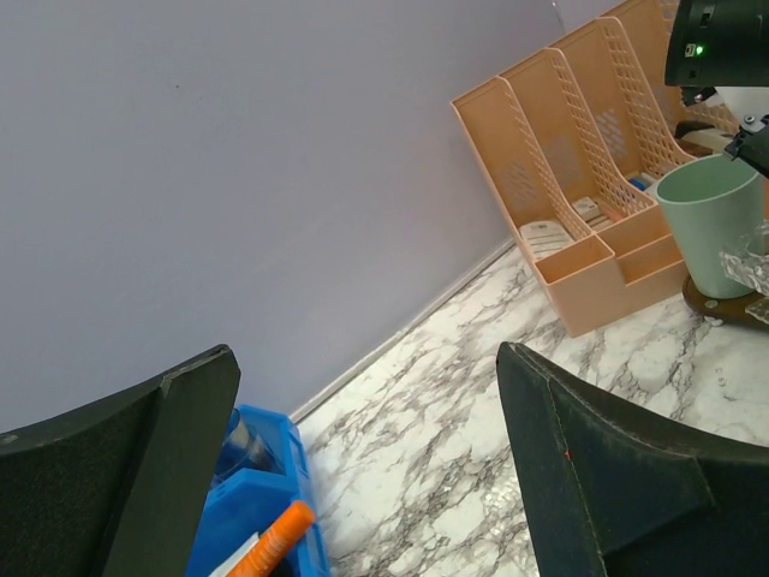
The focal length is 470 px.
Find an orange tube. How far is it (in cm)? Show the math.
Position in the image: (284, 534)
Edges: (261, 535), (284, 555)
Apparent size = √((284 − 261)² + (555 − 535)²) = 30 px
Actual size ≈ 3.1 cm
Depth = focal length × actual size ÷ apparent size = 470 × 3.1 ÷ 30 = 48.6 cm
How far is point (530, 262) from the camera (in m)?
0.663
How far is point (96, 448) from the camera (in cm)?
7.7
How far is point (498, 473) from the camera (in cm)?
49.0
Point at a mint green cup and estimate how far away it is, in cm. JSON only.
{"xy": [695, 213], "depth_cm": 42.6}
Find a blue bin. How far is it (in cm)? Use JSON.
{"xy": [244, 505], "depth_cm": 52.4}
